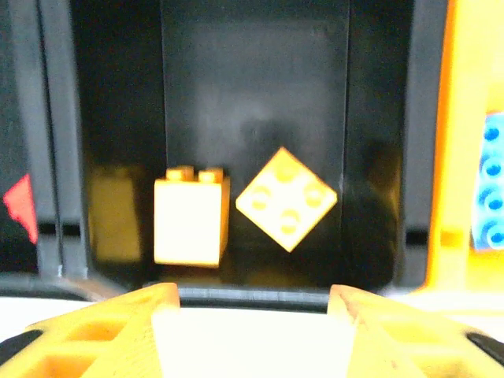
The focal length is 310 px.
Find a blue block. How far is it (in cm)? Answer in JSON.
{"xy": [487, 222], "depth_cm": 14.4}
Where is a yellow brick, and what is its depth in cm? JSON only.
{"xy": [286, 200], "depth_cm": 13.3}
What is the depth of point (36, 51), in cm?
9.6
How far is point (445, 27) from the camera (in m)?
0.086
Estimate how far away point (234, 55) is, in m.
0.163
